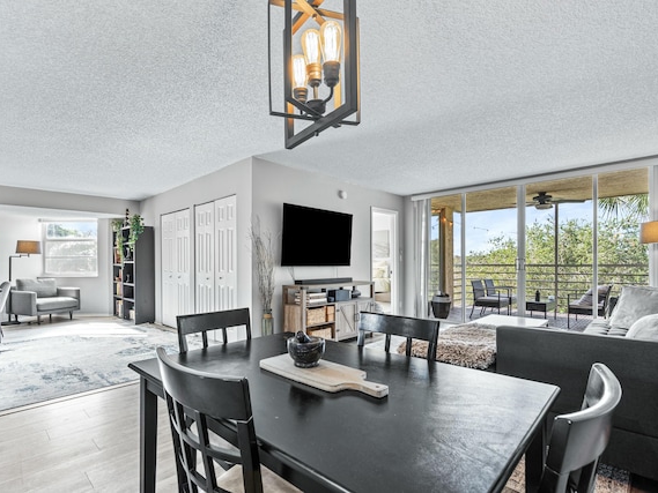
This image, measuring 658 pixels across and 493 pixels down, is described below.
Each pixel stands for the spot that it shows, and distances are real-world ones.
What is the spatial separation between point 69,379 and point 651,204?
6971 millimetres

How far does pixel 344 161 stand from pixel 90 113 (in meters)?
2.84

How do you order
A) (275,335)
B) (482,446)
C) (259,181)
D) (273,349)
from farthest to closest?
(259,181) > (275,335) > (273,349) > (482,446)

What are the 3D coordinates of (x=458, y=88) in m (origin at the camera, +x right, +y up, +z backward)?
(0.98, 1.20, -2.81)

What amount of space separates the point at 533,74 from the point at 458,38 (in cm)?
80

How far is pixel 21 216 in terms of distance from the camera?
7380mm

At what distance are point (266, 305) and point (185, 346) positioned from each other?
8.77 ft

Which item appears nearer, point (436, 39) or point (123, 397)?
point (436, 39)

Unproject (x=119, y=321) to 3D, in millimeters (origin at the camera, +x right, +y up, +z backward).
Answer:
(-4066, -1459, -7025)

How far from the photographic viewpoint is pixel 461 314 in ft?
21.6

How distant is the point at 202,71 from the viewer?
249cm

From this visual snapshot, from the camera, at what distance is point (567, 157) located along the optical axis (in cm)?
467

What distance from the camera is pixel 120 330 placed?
6046mm

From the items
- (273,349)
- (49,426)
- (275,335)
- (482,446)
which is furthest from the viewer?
(49,426)

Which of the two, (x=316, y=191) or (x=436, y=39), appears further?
(x=316, y=191)

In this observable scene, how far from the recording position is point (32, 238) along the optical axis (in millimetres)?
7558

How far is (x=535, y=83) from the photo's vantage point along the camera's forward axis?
2749 millimetres

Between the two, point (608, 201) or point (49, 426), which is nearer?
point (49, 426)

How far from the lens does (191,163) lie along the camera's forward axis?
4824mm

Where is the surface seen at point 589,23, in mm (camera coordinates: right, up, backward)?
(1428, 1226, -2051)

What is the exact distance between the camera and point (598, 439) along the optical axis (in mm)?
748

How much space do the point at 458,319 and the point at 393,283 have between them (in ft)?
4.36

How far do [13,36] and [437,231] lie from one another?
252 inches
